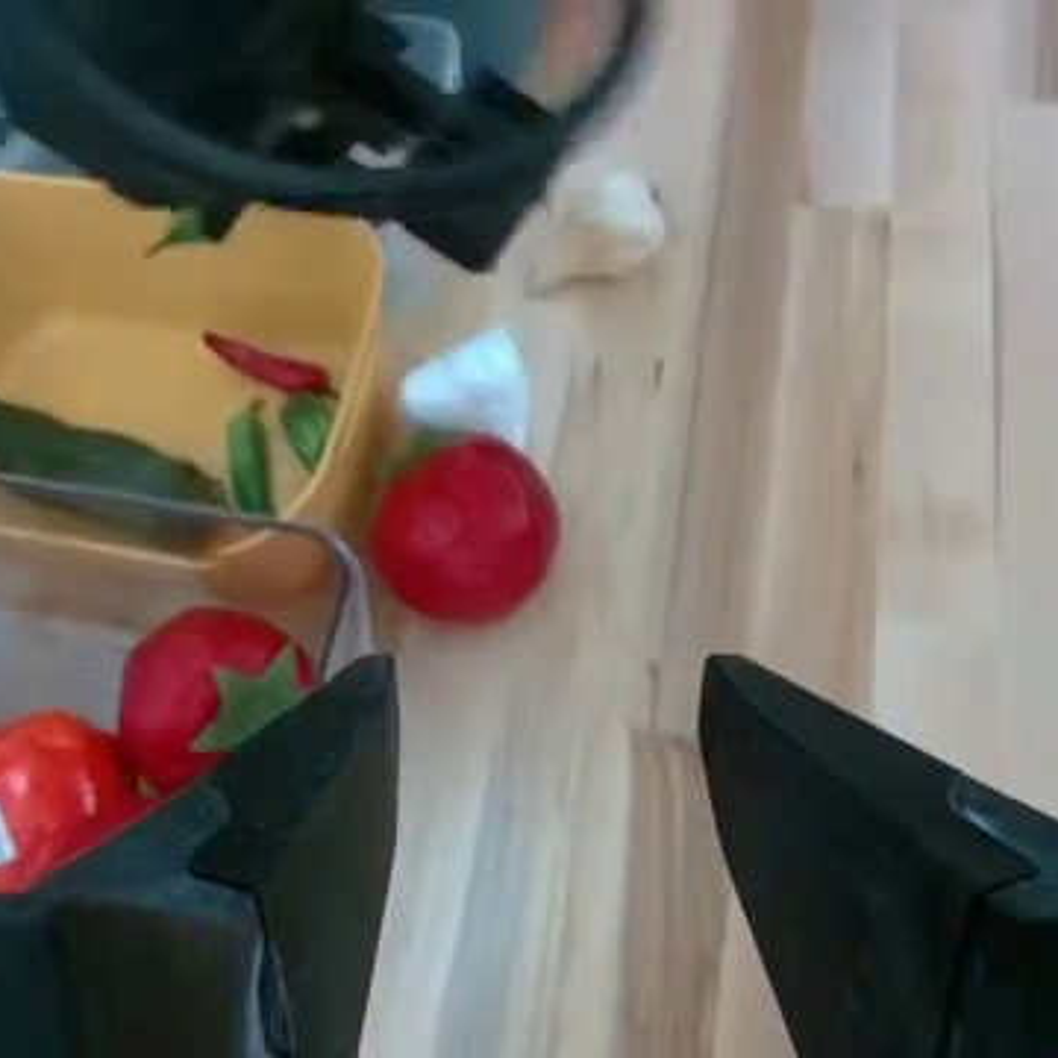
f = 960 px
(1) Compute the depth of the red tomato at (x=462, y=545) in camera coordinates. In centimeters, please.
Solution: 32.2 centimeters.
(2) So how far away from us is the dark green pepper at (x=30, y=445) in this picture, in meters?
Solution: 0.386 meters.
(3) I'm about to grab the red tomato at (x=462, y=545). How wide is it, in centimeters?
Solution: 6.6 centimeters.
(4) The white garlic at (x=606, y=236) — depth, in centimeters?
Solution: 41.0 centimeters.
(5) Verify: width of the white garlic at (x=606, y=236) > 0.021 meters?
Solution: Yes.
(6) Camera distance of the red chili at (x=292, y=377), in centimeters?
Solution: 41.4 centimeters.
